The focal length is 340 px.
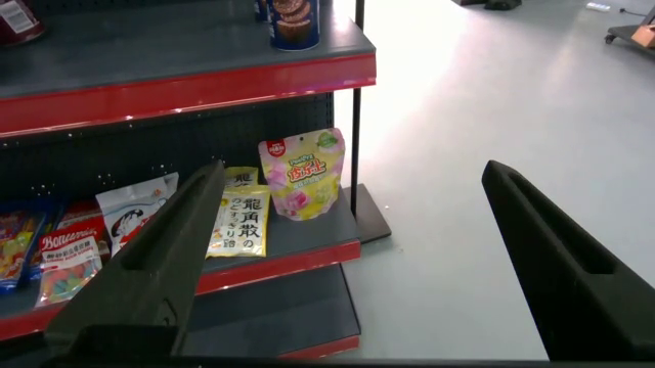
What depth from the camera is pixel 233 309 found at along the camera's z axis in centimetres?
107.3

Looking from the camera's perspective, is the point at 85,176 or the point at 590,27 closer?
the point at 85,176

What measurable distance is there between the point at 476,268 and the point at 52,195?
141.6 centimetres

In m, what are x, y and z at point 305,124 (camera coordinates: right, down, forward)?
(-0.052, -0.158, 0.885)

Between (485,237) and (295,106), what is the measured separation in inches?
42.43

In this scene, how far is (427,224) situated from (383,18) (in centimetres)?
238.1

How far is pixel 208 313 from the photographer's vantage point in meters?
1.062

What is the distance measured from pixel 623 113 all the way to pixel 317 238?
2.433 meters

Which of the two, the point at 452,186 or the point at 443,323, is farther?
the point at 452,186

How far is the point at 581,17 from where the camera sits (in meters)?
3.184

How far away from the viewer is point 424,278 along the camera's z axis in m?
1.329

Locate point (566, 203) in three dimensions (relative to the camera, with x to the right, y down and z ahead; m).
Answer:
(1.154, 0.093, 1.615)

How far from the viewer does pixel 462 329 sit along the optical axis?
1.197m

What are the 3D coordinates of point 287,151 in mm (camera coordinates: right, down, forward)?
(-77, -65, 678)

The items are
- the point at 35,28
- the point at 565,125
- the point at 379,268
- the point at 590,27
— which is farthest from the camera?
the point at 590,27

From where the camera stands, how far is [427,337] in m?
1.174

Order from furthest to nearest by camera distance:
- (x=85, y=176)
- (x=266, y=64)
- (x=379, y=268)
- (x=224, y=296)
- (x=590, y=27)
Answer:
(x=590, y=27), (x=379, y=268), (x=224, y=296), (x=85, y=176), (x=266, y=64)

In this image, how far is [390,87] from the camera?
7.700 feet

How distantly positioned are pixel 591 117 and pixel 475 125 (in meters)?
0.771

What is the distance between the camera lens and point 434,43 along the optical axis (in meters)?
2.806

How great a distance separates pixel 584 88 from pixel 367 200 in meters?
1.952

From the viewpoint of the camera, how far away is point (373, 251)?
1.409m

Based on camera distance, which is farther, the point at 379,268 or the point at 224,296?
the point at 379,268
